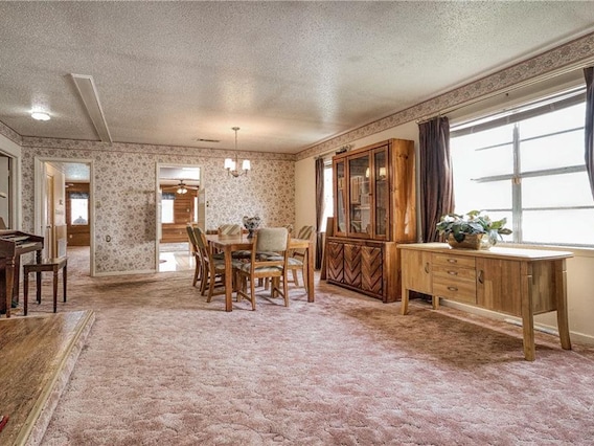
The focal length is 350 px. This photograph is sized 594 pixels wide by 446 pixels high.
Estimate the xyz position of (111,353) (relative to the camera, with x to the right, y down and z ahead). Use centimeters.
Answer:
(-138, 97, 260)

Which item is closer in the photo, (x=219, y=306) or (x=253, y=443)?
(x=253, y=443)

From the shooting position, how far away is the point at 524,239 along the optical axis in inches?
136

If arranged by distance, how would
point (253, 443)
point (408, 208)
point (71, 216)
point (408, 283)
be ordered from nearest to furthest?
point (253, 443), point (408, 283), point (408, 208), point (71, 216)

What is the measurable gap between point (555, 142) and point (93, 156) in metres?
6.71

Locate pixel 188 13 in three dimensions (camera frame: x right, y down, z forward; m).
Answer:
(-0.73, -1.42, 2.37)

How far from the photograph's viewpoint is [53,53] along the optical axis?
293cm

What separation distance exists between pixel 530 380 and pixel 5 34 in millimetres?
4348

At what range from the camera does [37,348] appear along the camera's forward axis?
233 centimetres

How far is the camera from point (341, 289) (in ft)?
16.4

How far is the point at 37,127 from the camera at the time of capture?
527cm

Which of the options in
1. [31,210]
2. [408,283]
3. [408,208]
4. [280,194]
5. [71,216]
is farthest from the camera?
[71,216]

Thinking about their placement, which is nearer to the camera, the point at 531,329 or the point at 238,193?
the point at 531,329

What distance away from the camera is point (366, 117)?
16.6 ft

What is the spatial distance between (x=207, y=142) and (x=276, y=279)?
3.30 m

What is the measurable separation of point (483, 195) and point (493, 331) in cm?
147

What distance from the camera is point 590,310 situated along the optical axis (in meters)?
2.88

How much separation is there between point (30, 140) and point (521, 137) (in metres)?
7.11

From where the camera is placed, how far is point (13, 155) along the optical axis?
5432 mm

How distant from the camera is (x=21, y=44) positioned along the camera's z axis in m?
2.76

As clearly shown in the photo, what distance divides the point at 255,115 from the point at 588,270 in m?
3.96

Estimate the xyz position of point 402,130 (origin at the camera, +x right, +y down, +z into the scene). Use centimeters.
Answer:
(141, -124, 475)

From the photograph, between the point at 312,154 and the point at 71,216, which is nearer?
the point at 312,154
